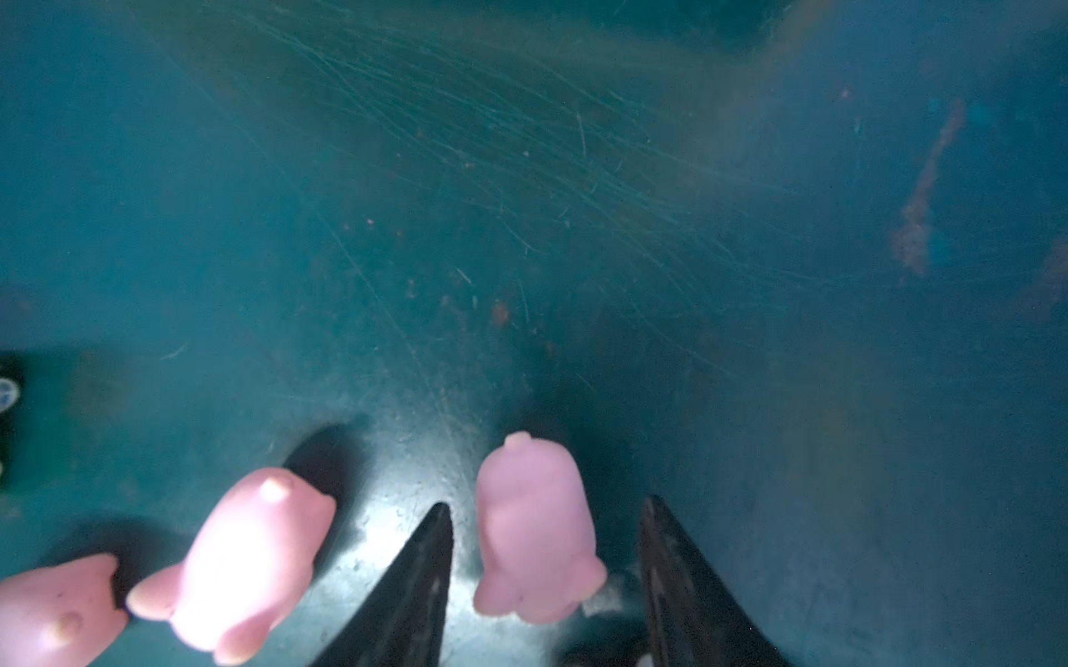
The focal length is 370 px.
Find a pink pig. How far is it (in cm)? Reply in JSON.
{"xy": [231, 591], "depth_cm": 9.7}
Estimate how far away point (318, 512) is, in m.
0.110
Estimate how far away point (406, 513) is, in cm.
12.0
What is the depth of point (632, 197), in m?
0.126
